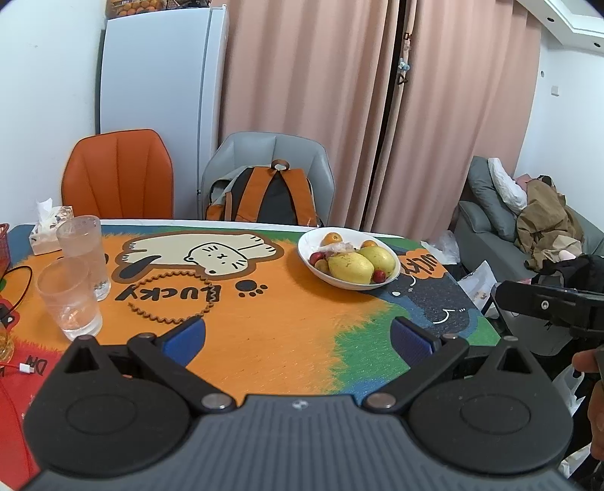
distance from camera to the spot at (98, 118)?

About 90.2 centimeters from the camera.

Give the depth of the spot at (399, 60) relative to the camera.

Roughly 134.6 centimeters.

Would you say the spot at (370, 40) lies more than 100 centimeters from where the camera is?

yes

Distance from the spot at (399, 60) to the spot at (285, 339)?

Roughly 172.8 centimeters in a straight line.

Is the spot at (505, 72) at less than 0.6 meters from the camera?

no

